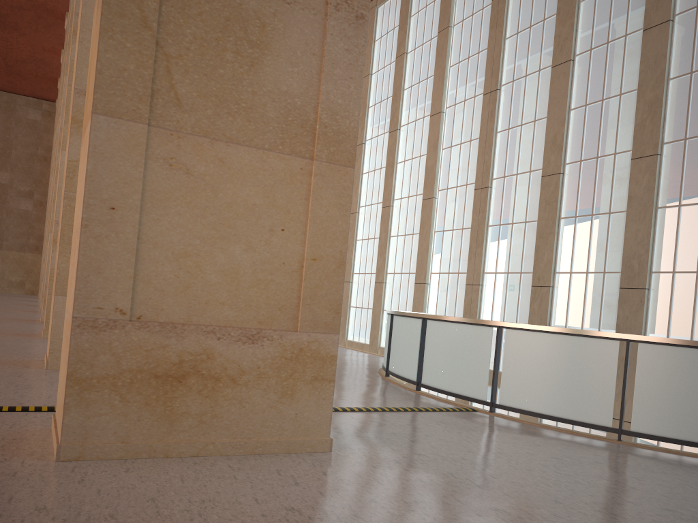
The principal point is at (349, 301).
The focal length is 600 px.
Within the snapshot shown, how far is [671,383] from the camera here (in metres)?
9.50

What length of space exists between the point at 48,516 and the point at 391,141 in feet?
82.8

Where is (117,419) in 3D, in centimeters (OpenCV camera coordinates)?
(-242, 124, 630)

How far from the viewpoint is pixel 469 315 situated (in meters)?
21.8

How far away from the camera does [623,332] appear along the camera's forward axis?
52.8 feet

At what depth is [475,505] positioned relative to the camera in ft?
19.2

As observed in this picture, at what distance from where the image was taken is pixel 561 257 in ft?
60.3

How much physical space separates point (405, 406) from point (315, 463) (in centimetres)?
477

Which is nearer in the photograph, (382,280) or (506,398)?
(506,398)

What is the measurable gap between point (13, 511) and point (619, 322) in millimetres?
15229

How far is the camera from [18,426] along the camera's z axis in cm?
726

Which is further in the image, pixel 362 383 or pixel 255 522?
pixel 362 383

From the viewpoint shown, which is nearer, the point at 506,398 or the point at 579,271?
the point at 506,398

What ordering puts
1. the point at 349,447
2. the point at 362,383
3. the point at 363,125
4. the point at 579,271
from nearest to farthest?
the point at 349,447 → the point at 362,383 → the point at 579,271 → the point at 363,125

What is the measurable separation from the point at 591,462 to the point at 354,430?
328 centimetres

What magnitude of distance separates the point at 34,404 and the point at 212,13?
5.83 m

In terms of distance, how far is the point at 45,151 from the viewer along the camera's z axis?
2115 inches

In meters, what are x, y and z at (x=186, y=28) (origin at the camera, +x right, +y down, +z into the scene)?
(-1.75, -2.93, 6.50)

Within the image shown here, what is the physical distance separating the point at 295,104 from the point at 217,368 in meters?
3.20

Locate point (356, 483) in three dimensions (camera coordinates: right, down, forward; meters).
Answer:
(0.07, 1.89, 6.22)

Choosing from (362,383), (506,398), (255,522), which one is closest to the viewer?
(255,522)

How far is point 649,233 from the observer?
1564 cm

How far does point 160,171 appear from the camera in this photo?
6.44 meters
